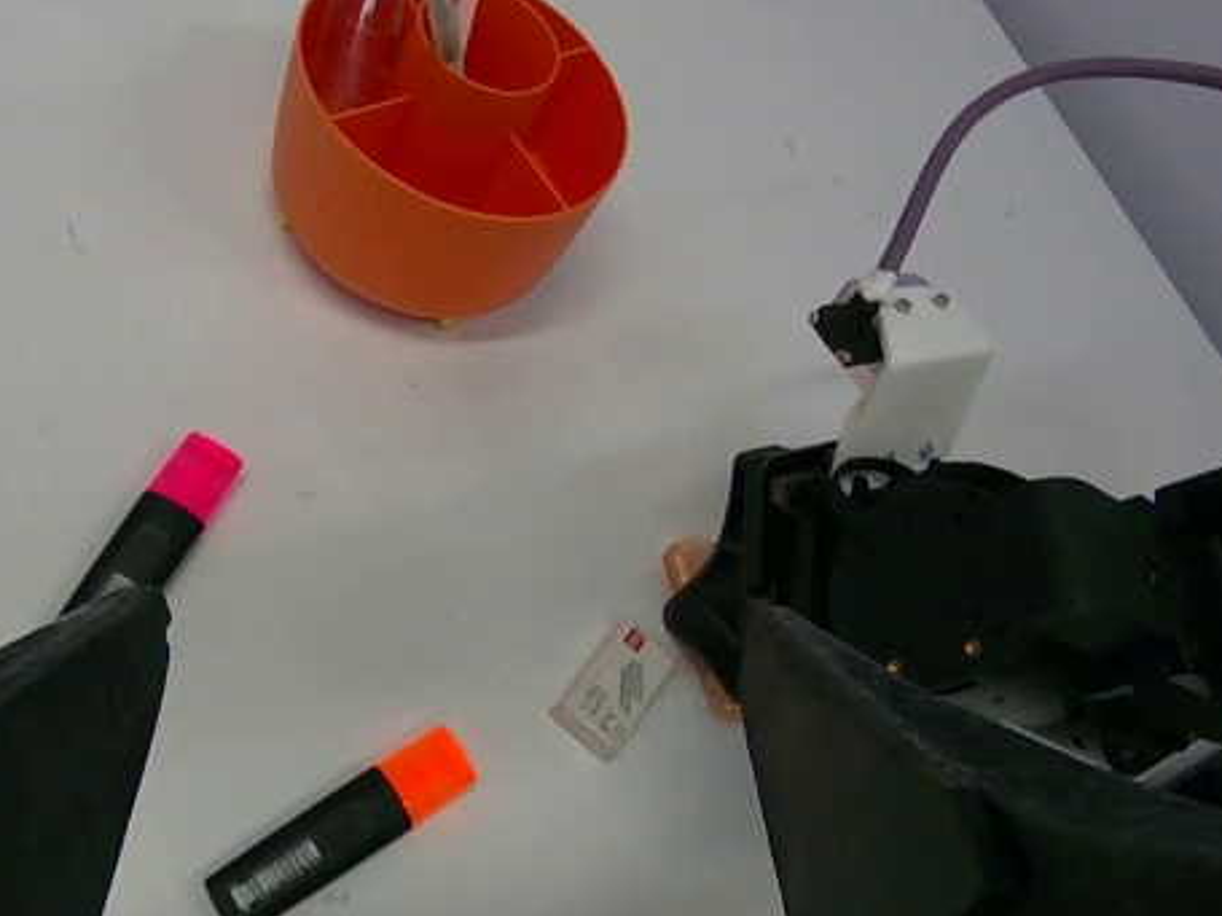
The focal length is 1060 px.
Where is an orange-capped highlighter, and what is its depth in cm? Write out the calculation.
Pixel: (425, 774)
Endpoints: (217, 912), (464, 750)
Size in pixels = sqrt((464 - 217)^2 + (912 - 750)^2) = 295 px
Real size: about 10.5 cm
Distance from the camera = focal length * real size / size in pixels = 1060 * 10.5 / 295 = 37.7 cm
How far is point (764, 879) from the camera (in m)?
0.443
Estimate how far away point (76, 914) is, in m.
0.120
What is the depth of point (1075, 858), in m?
0.063
